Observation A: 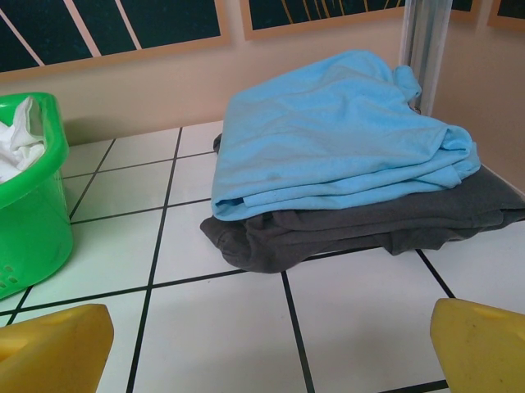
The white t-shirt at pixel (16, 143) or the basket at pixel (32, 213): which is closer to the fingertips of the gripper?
The basket
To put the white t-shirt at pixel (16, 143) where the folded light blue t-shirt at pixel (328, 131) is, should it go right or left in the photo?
Right
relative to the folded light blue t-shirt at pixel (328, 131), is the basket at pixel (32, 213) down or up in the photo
Down
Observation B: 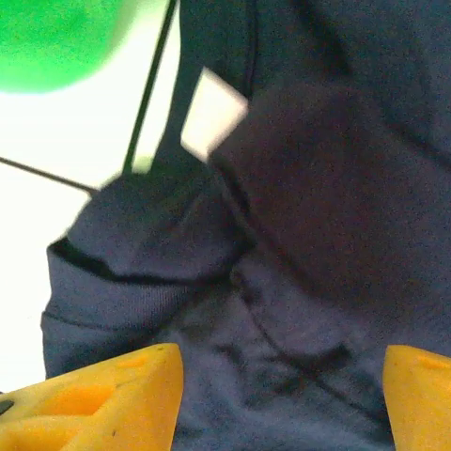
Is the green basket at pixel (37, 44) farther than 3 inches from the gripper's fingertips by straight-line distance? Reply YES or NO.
YES
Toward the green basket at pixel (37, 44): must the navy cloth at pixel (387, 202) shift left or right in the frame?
Left
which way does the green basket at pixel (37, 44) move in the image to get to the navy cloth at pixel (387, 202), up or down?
Down
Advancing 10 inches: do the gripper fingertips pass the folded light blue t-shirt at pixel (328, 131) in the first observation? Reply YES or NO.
YES
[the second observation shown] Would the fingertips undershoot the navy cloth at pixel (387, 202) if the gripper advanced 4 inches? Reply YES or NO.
NO
